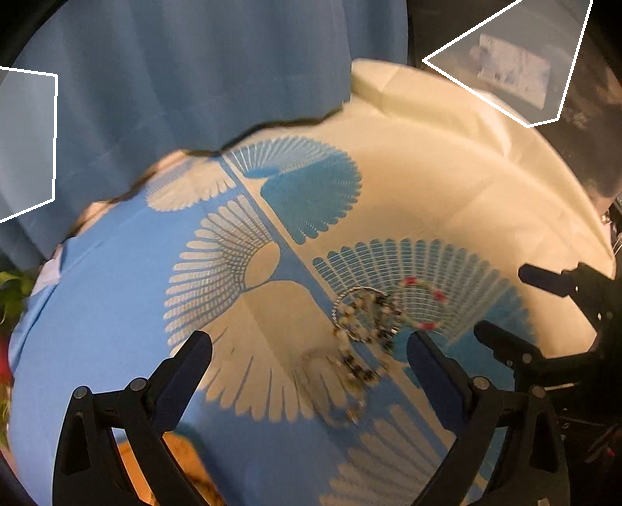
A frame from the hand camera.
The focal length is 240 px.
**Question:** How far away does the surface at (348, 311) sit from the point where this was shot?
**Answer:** 19.6 cm

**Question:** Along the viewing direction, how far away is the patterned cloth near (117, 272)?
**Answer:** 25.4 cm

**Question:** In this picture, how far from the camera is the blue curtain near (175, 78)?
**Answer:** 24.2 cm

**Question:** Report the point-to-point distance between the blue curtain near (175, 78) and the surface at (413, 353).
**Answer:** 44.1 cm

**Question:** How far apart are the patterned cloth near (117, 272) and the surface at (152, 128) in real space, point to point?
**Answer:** 26.5 cm

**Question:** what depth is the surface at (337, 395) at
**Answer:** 15.8 cm

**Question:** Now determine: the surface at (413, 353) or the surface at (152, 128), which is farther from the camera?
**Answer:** the surface at (152, 128)

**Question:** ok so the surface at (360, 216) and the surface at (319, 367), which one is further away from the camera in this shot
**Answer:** the surface at (360, 216)

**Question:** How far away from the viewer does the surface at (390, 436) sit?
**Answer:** 13.4 cm

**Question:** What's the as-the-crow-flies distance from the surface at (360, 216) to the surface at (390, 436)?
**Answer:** 21.7 cm

